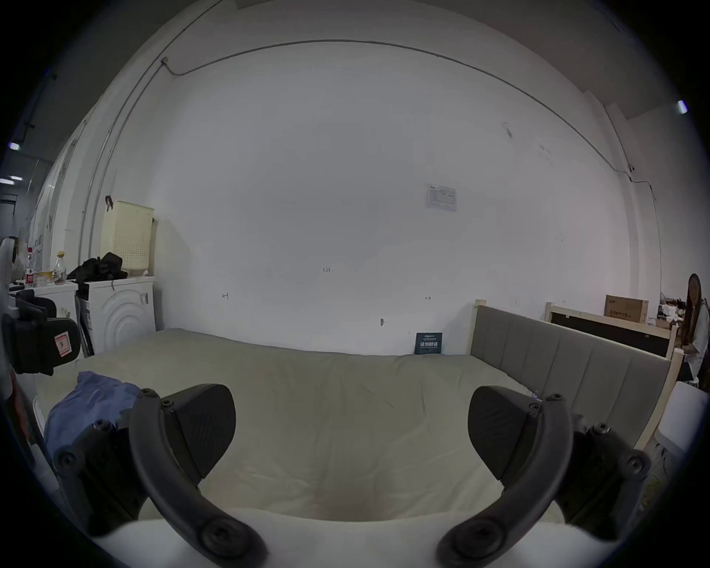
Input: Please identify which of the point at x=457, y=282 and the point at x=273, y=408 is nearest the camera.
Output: point at x=273, y=408
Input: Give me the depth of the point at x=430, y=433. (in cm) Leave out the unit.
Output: 48.2
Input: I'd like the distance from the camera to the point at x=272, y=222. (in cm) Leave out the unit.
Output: 114.9
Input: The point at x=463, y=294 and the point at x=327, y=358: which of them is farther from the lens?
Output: point at x=463, y=294
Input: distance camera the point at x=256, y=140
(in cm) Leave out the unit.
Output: 110.8
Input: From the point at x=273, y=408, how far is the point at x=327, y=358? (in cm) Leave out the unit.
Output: 47.8
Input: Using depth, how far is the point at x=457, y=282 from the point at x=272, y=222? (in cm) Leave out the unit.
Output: 117.7
